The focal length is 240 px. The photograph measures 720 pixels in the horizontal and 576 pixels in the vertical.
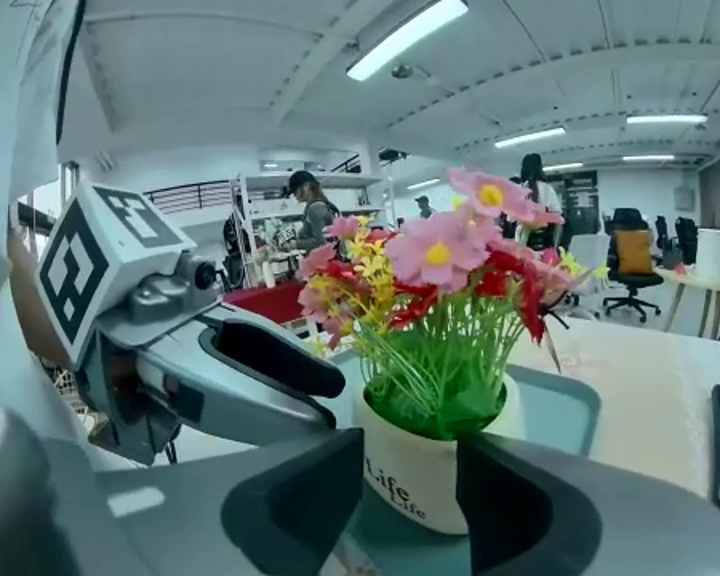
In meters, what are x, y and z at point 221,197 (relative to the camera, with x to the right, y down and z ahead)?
(-4.444, -2.872, 7.363)

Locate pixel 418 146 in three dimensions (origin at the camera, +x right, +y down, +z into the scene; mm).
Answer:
(991, -2689, 4180)

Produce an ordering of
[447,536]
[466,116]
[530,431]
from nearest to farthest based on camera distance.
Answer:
[447,536], [530,431], [466,116]

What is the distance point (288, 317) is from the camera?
1.77m

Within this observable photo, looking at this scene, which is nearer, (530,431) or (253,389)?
(253,389)

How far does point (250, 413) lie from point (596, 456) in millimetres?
236

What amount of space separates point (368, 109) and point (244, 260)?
2664mm

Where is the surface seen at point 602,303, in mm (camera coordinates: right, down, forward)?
(2795, 109, 1949)

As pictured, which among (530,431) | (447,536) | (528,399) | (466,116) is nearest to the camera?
(447,536)

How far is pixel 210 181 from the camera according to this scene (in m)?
6.96

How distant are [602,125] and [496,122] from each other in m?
1.92

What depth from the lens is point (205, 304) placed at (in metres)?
0.17

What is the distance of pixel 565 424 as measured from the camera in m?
0.14

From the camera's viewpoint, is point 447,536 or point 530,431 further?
point 530,431

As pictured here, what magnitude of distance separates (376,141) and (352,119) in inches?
21.51

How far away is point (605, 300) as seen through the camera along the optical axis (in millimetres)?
1904

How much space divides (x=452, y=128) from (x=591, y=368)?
15.860 ft

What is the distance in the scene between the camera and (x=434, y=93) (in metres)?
2.77

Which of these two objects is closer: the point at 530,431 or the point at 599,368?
the point at 530,431

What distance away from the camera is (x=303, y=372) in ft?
0.59

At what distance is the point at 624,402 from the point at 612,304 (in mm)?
3094

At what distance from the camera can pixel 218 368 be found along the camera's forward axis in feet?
0.40

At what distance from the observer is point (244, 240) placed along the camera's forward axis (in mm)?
2843
